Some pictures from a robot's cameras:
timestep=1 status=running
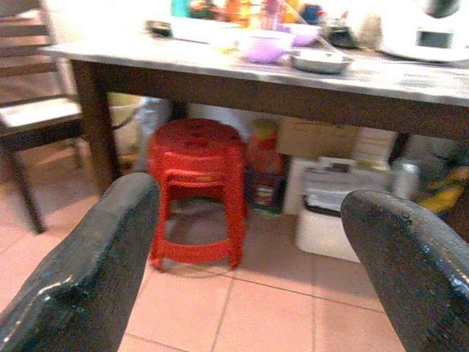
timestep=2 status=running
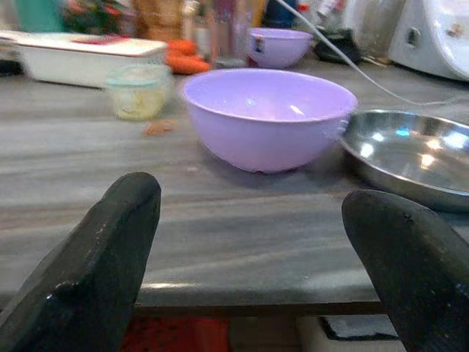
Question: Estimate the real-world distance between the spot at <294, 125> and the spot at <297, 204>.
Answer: 61 mm

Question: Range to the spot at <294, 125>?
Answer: 193 mm

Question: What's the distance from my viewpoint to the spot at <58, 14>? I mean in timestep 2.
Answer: 539 mm

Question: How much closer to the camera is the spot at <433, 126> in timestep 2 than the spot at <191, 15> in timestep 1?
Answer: 791 mm

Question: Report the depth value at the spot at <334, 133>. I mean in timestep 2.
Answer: 220 mm

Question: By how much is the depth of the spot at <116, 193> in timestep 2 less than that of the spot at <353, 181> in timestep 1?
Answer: 1032 mm

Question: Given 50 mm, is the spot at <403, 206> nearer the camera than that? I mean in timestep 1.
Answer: No

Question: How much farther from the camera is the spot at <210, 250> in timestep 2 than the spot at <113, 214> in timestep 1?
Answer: 109 mm

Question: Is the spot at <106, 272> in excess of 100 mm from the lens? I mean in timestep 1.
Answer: No

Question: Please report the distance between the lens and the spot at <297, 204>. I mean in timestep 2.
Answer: 222 mm

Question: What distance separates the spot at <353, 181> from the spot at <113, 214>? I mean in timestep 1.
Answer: 1142 mm

